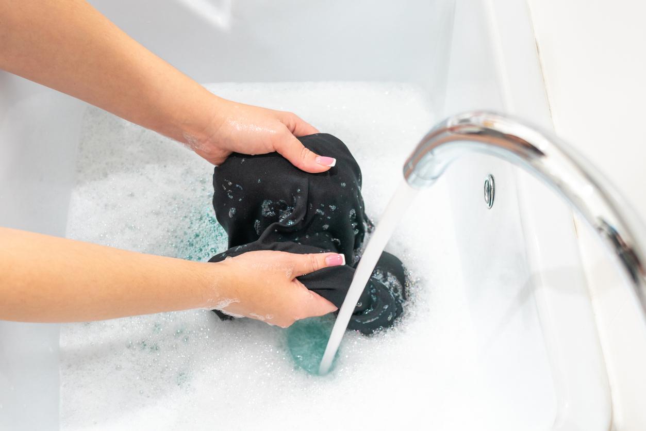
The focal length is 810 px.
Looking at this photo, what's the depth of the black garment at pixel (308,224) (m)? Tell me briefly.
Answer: The black garment at pixel (308,224) sits about 0.924 meters away.
